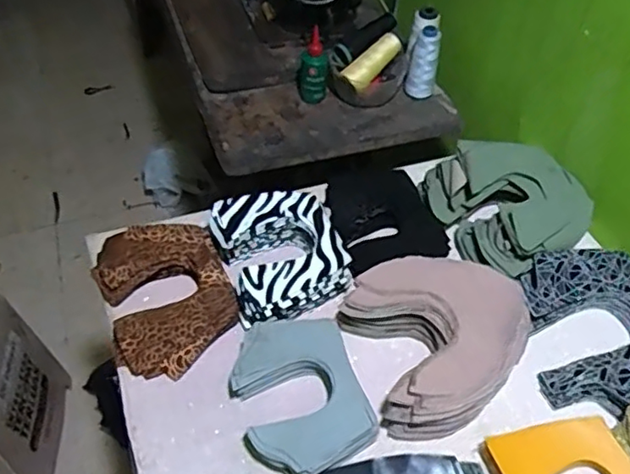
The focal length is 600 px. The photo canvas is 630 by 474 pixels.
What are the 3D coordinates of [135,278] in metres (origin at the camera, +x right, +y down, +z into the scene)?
(-0.204, 0.047, 0.689)

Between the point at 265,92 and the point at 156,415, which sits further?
the point at 265,92

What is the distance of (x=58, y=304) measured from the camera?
1.625 meters

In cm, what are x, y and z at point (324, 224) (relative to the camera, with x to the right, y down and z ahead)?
(1.2, -1.5, 71.7)

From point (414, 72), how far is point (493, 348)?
19.33 inches

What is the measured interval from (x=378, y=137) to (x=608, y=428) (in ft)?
1.667

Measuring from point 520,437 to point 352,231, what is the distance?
0.308 m

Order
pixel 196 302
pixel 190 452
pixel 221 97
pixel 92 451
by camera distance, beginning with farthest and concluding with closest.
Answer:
pixel 92 451, pixel 221 97, pixel 196 302, pixel 190 452

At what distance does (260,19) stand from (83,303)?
0.974 meters

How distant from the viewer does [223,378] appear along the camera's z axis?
63.3 centimetres

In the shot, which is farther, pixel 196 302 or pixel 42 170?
pixel 42 170

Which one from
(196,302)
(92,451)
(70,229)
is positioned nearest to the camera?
(196,302)

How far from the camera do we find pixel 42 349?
1.234m

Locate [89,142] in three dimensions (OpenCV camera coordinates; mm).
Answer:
(-715, -298, 1914)

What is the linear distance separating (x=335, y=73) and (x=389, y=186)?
0.814ft

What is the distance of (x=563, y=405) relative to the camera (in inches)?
24.46

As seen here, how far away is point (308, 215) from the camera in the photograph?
71.9cm

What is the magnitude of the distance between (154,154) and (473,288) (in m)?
1.181

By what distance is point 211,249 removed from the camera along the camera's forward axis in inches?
28.27

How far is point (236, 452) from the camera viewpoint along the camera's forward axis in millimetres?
583

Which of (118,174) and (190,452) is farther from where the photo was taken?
(118,174)

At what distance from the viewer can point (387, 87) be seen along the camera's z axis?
3.052ft

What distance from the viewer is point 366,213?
0.765 m
